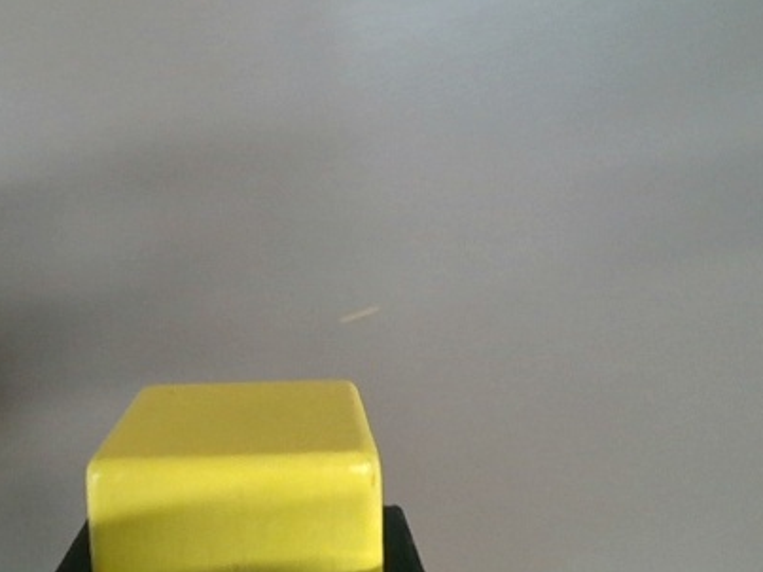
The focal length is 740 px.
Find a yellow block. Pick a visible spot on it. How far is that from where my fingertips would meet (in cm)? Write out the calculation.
Where the fingertips would meet: pixel (248, 540), depth ≈ 16.4 cm
Yellow block: pixel (239, 554), depth ≈ 11.7 cm
Ahead = object depth - fingertip depth = 11.7 - 16.4 = -4.7 cm
Right of the fingertips ≈ 0.2 cm
Down from the fingertips ≈ -1.5 cm
Straight-line distance = √(ahead² + right² + down²) = √((-4.7)² + 0.2² + (-1.5)²) = 4.9 cm
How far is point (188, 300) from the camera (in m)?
0.454
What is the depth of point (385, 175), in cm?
43.3
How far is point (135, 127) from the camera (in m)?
0.427
